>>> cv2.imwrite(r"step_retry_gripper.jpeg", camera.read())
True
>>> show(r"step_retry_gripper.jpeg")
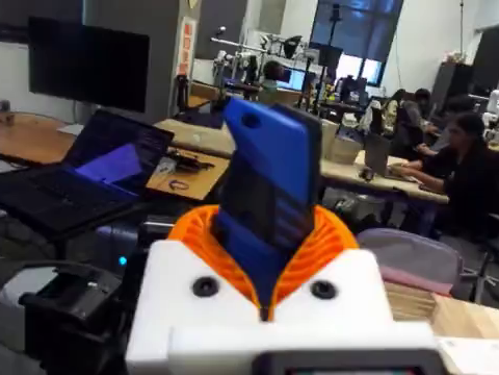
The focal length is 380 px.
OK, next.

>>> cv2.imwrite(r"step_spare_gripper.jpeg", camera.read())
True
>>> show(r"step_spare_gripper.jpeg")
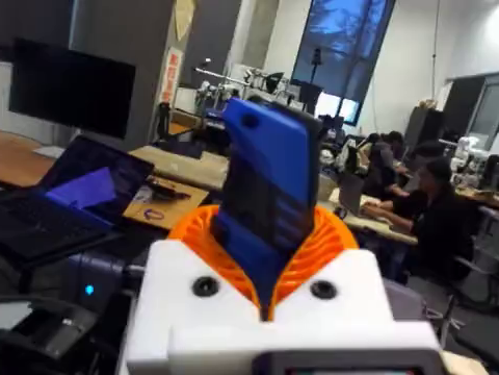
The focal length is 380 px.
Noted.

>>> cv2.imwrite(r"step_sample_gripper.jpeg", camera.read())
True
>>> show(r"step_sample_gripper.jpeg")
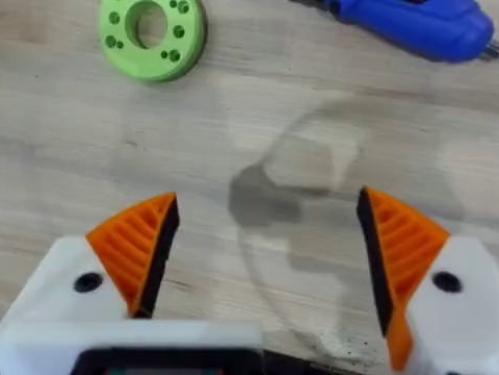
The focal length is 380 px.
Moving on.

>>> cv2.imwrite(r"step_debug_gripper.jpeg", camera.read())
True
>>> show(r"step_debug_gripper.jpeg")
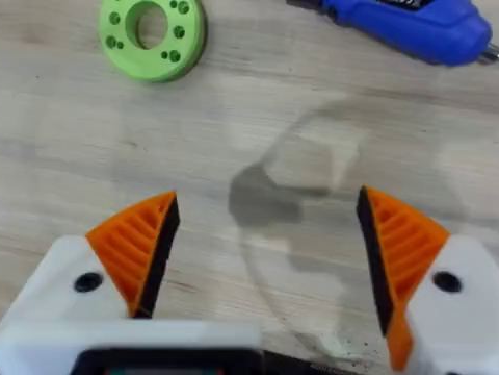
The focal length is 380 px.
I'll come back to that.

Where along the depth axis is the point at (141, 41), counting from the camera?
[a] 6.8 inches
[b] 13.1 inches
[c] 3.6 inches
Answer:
[b] 13.1 inches
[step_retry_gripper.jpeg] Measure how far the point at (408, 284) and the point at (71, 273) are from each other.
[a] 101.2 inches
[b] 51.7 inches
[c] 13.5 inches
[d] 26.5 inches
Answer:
[d] 26.5 inches
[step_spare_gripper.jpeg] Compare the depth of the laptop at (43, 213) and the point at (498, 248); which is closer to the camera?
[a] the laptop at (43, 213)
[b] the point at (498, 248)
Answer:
[a] the laptop at (43, 213)
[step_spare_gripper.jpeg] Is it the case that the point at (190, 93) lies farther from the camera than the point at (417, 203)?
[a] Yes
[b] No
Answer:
[a] Yes
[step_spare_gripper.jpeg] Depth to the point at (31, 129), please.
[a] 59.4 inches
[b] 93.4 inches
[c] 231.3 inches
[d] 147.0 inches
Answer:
[b] 93.4 inches
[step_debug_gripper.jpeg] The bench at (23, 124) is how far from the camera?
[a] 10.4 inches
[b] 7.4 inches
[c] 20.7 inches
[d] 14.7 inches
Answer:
[d] 14.7 inches
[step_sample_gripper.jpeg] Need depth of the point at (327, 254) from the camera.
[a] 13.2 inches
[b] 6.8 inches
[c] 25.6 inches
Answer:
[a] 13.2 inches
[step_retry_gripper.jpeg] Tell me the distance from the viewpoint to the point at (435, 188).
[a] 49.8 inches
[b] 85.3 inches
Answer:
[b] 85.3 inches
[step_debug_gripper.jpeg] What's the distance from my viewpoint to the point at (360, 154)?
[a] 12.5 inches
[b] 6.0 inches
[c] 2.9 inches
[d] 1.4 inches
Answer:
[a] 12.5 inches
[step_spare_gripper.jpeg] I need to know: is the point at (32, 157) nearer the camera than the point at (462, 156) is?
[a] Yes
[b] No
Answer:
[a] Yes
